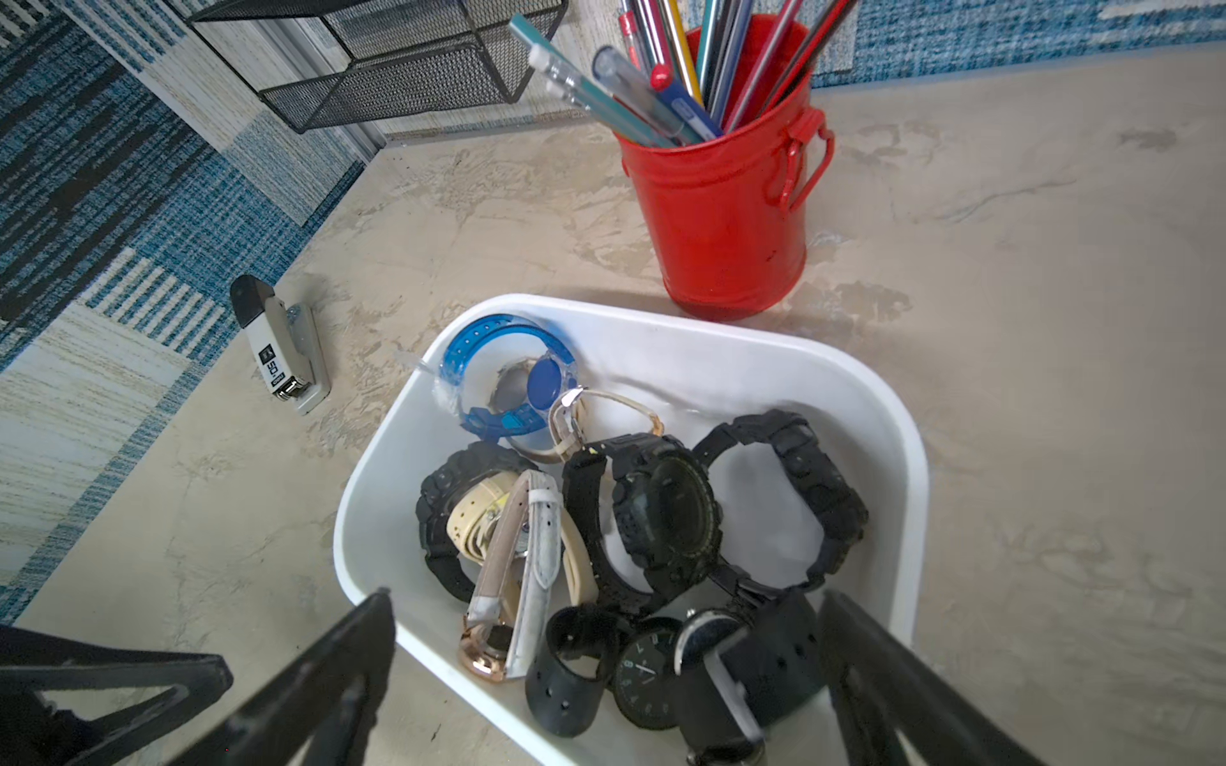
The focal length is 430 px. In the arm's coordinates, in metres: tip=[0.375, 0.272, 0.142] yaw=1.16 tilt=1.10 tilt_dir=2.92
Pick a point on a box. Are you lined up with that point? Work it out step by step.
Box: at (889, 424)
Going straight down, the gripper lands at: (675, 650)
Gap right in the image ≈ 0.084 m
Gap up in the image ≈ 0.064 m
Image right, in the arm's axes = (cos(yaw), sin(yaw)) = (cos(1.16), sin(1.16)) = (0.399, 0.917)
Image up, in the arm's axes = (-sin(yaw), cos(yaw)) = (-0.917, 0.399)
Move = gap right · image right + gap up · image up = 0.084 · (0.399, 0.917) + 0.064 · (-0.917, 0.399) = (-0.025, 0.103) m
New position = tip + move = (0.375, 0.272) + (-0.025, 0.103) = (0.350, 0.375) m
Distance to move = √((-0.025)² + 0.103²) = 0.106 m
Lined up (within 0.02 m)? 0.106 ≥ 0.02, so no
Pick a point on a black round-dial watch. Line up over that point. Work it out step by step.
Black round-dial watch: at (647, 669)
Going straight down, the gripper lands at: (675, 650)
Gap right in the image ≈ -0.018 m
Gap up in the image ≈ -0.004 m
Image right, in the arm's axes = (cos(yaw), sin(yaw)) = (cos(1.16), sin(1.16)) = (0.399, 0.917)
Image up, in the arm's axes = (-sin(yaw), cos(yaw)) = (-0.917, 0.399)
Move = gap right · image right + gap up · image up = -0.018 · (0.399, 0.917) + (-0.004) · (-0.917, 0.399) = (-0.004, -0.018) m
New position = tip + move = (0.375, 0.272) + (-0.004, -0.018) = (0.371, 0.254) m
Distance to move = √((-0.004)² + (-0.018)²) = 0.018 m
Already lined up (within 0.02 m)? 0.018 < 0.02, so yes
